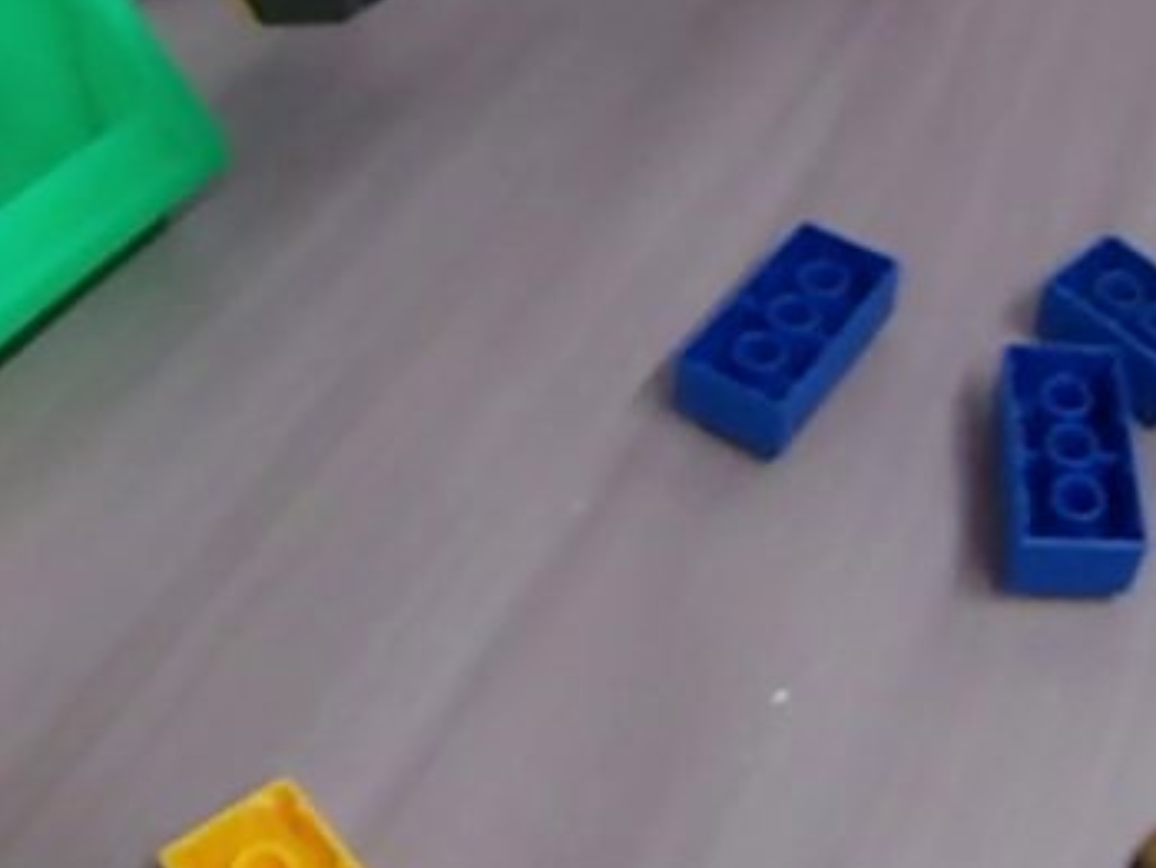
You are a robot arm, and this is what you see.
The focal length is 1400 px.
Prompt: Assess: is the blue lego located at 766,362 narrow enough for a finger spread of 20 mm? (Y/N)
Response: N

Prompt: Which way should someone move the blue lego located at 766,362 so it appears centred left-to-right in the photo, with the camera unchanged?
Response: left

